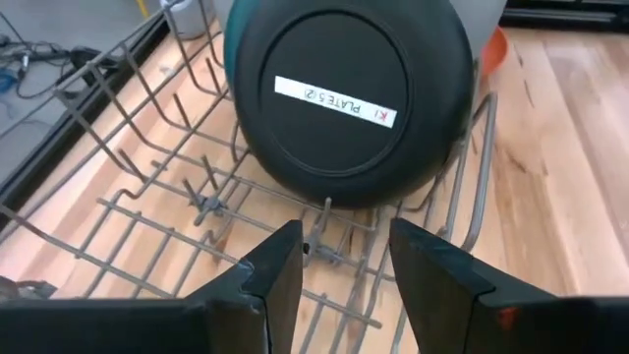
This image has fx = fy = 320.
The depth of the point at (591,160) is 34.6 cm.
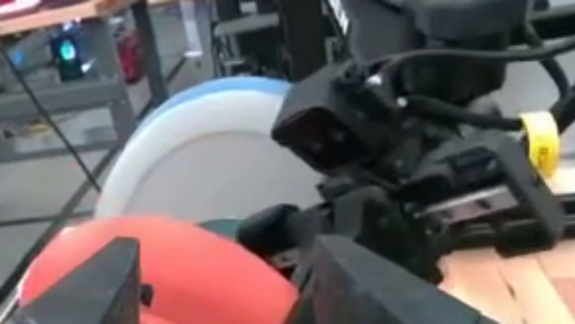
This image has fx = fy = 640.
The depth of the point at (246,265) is 32.5 cm.
